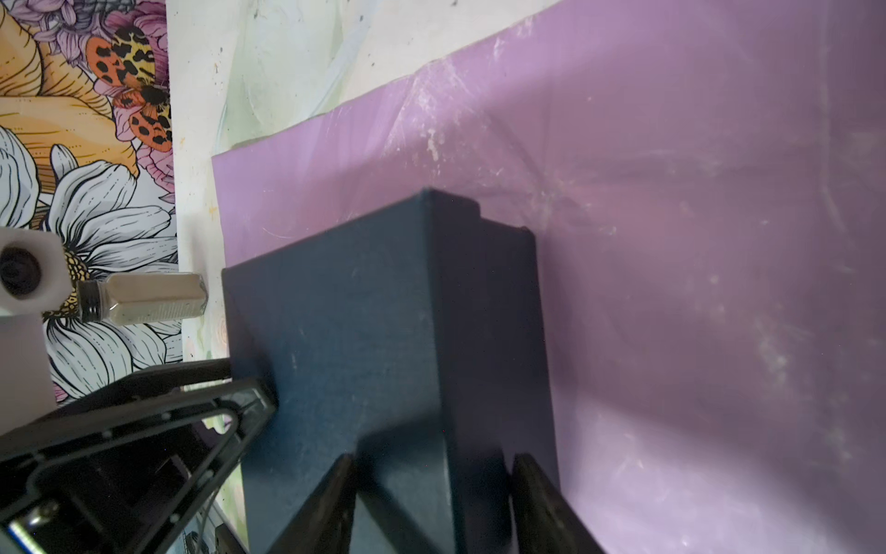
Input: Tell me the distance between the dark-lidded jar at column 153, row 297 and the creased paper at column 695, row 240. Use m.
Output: 0.473
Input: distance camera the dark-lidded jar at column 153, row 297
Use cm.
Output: 34.9
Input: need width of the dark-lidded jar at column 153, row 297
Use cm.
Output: 5.2
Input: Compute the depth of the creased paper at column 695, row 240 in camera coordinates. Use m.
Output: 0.099
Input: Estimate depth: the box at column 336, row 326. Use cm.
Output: 9.9
